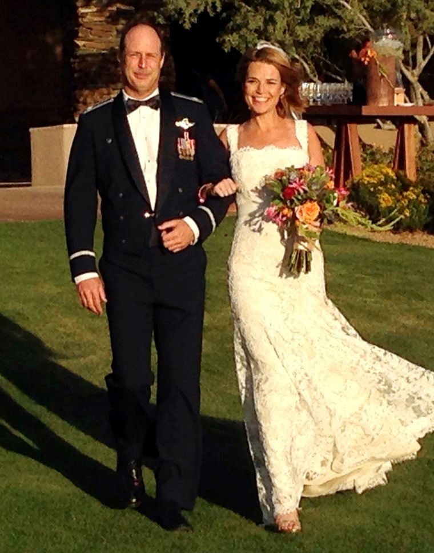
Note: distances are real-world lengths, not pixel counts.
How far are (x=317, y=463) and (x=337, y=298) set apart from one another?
15.6ft

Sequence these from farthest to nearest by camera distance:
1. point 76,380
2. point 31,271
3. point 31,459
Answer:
point 31,271 → point 76,380 → point 31,459

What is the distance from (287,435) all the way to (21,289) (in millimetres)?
5039

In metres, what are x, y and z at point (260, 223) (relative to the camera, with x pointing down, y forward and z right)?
(-0.22, 5.42, 0.18)

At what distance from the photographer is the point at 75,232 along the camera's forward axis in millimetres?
5293

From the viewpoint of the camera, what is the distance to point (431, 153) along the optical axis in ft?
50.0

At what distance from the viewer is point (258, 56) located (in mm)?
5363

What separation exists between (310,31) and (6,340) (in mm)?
7846

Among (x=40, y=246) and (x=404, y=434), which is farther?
(x=40, y=246)

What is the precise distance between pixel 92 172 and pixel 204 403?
243 cm

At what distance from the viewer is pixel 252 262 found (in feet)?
17.8

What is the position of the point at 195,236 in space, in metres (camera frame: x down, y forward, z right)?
(-0.16, 5.18, -0.09)

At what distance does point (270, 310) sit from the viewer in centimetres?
538

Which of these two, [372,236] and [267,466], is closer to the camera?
[267,466]

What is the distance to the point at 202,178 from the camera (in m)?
5.35

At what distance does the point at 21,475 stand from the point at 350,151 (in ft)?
27.1

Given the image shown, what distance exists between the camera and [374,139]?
17469 mm

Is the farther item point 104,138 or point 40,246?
point 40,246

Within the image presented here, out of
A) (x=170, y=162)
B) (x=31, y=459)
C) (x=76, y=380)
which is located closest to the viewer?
(x=170, y=162)

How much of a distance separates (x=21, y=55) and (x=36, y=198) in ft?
24.0

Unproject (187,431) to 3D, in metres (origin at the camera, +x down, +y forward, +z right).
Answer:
(0.64, 5.34, -0.12)

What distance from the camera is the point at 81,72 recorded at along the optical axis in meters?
17.0

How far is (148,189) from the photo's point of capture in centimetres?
518
